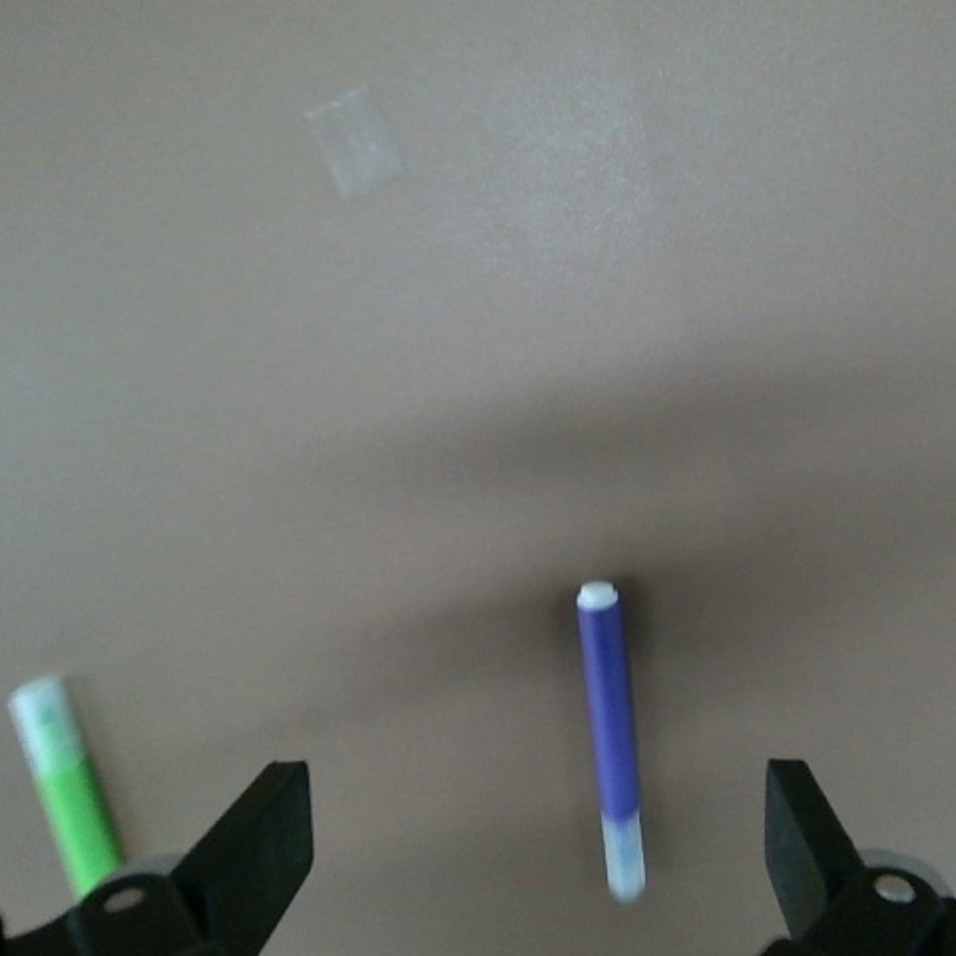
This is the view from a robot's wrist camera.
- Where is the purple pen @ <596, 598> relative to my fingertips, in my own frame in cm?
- 1.3 centimetres right / 1.1 centimetres up / 12.0 centimetres forward
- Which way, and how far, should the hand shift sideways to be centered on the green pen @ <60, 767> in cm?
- 20.0 centimetres left
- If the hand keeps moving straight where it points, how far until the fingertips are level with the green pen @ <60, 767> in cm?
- approx. 13.5 centimetres
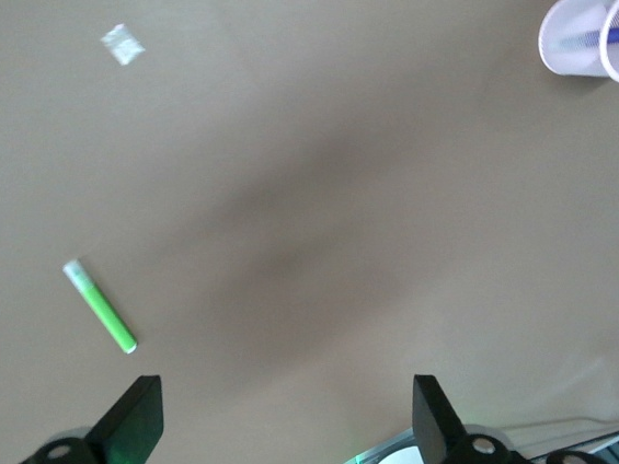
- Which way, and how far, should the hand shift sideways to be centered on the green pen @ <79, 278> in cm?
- 25.7 centimetres left
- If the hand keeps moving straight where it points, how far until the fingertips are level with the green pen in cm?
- approx. 31.1 centimetres
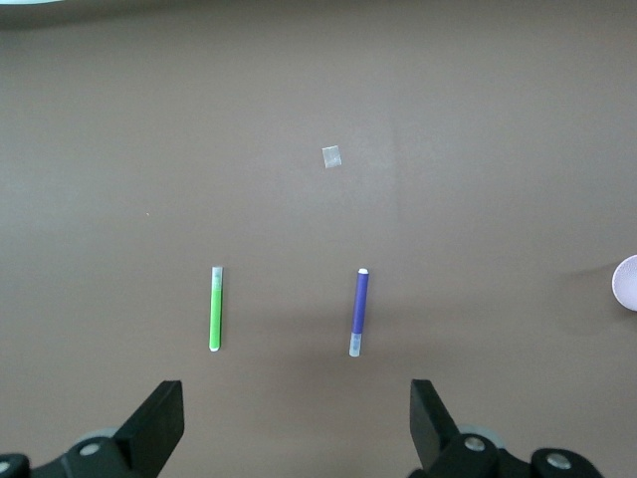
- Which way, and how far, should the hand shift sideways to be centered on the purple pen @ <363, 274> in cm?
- 7.2 centimetres right
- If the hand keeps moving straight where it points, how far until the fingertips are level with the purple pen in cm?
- approx. 40.7 centimetres
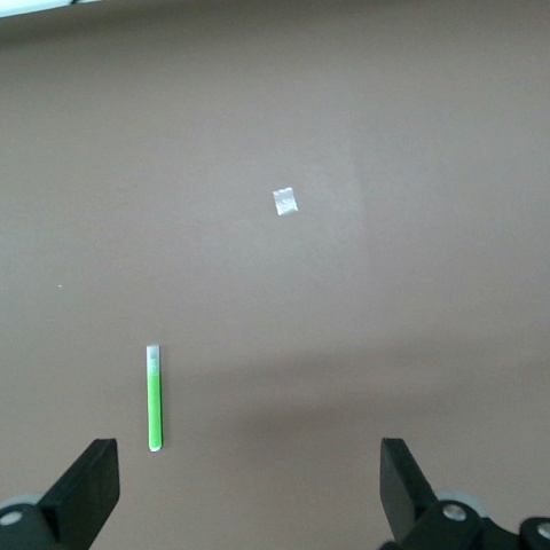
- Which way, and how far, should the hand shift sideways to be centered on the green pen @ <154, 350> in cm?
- 14.5 centimetres left
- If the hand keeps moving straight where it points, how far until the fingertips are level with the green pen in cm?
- approx. 38.5 centimetres
